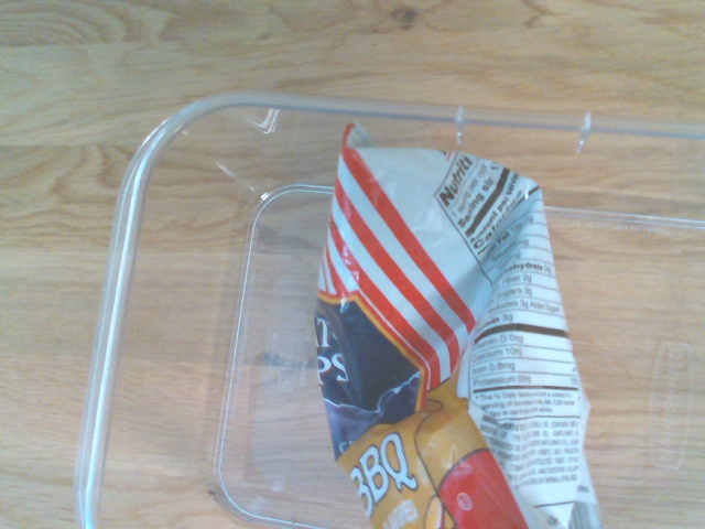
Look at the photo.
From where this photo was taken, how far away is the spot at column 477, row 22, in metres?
0.303m
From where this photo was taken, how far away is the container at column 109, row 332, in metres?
0.317m
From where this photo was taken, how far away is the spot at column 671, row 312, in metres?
0.281m
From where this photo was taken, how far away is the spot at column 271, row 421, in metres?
0.304m
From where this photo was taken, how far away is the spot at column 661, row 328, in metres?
0.281m
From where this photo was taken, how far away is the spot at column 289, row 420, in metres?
0.303m
